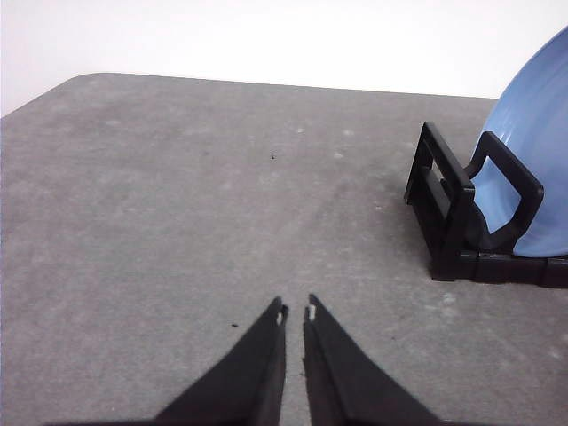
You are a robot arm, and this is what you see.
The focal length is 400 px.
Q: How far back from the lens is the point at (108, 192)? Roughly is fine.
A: 38 cm
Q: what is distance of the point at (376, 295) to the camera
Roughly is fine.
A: 29 cm
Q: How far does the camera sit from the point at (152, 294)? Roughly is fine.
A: 28 cm
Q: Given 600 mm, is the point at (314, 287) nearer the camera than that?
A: yep
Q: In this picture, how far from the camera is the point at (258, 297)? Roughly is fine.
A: 28 cm
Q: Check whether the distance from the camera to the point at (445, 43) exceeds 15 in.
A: yep
